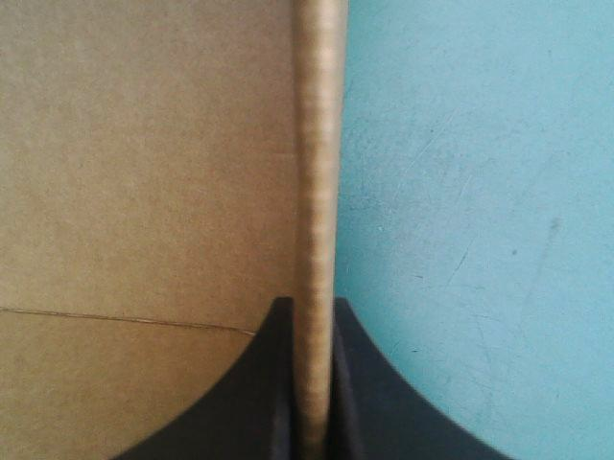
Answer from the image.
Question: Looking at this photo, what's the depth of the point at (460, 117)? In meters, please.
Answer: approximately 0.396 meters

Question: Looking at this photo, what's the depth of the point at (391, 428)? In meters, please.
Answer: approximately 0.067 meters

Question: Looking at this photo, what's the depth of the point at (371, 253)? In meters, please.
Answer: approximately 0.380 meters

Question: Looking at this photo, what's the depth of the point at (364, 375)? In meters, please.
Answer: approximately 0.084 meters

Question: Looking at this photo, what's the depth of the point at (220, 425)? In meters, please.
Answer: approximately 0.067 meters

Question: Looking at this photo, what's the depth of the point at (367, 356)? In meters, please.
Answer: approximately 0.091 meters

